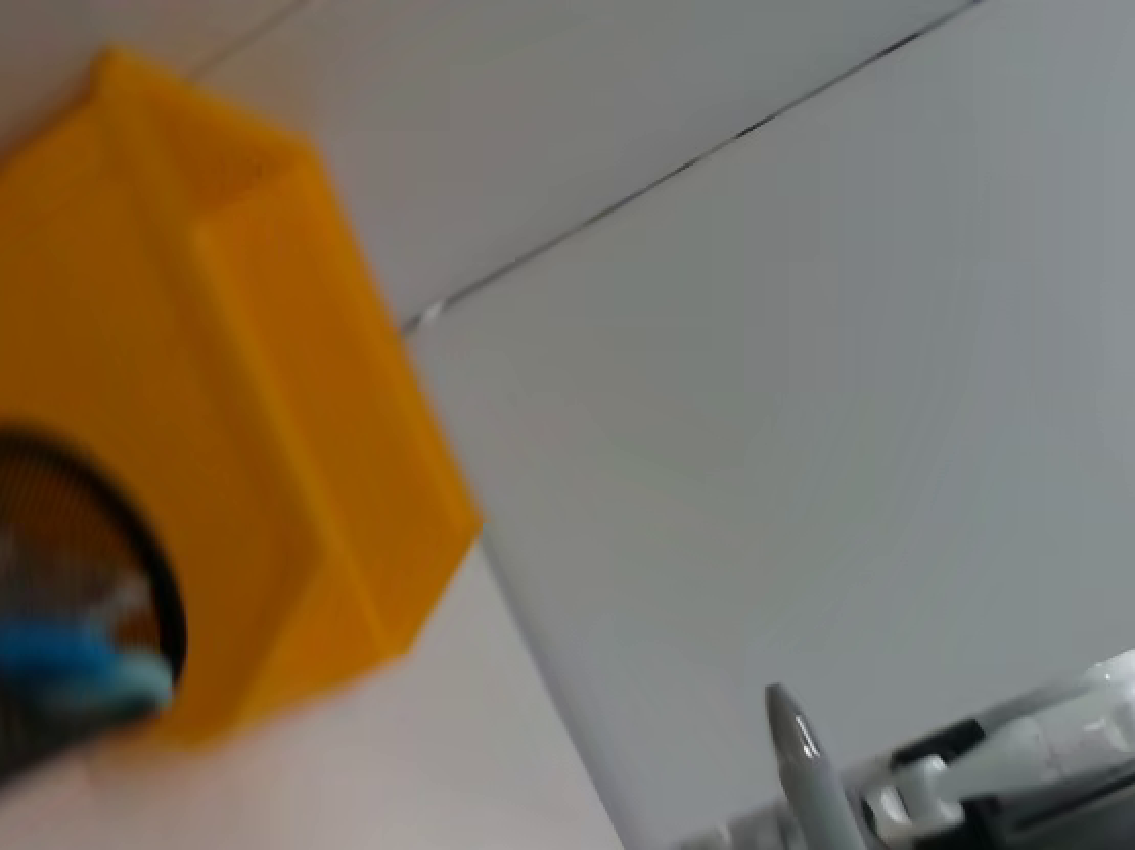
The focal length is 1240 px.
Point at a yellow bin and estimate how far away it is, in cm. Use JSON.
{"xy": [170, 307], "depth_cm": 42.2}
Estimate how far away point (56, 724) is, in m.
0.293
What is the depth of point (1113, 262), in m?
0.753
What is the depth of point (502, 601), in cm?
84.4
